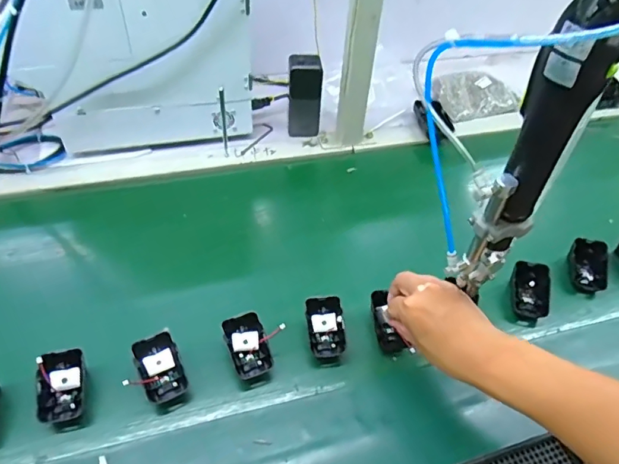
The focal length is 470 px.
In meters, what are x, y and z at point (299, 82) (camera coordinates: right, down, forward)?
(-0.016, -0.242, 0.759)

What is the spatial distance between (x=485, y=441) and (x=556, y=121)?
34.1cm

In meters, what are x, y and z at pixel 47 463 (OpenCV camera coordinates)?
(-0.249, 0.220, 0.444)

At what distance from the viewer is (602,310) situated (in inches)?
23.95

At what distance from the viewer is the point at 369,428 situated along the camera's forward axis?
0.488 m

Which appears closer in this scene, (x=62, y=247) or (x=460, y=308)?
(x=460, y=308)

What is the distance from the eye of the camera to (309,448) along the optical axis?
1.537 ft

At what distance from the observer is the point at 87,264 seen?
761 millimetres

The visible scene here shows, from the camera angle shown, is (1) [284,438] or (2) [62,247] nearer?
(1) [284,438]

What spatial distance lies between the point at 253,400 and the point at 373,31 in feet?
1.710

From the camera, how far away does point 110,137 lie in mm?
728

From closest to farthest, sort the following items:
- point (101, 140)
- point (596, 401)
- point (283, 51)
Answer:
point (596, 401) → point (101, 140) → point (283, 51)

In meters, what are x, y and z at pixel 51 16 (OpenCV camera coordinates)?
(-0.323, -0.271, 0.587)

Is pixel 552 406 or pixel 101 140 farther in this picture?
pixel 101 140

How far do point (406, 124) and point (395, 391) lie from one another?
20.20 inches

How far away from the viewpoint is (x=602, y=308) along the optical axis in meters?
0.611

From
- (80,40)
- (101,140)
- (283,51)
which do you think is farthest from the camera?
(283,51)

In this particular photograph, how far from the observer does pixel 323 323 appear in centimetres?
54.7

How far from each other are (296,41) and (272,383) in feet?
2.303

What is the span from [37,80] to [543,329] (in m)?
0.732

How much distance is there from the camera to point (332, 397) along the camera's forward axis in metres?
0.511

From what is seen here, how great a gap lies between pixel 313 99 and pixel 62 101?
377 mm

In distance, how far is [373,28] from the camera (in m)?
0.668
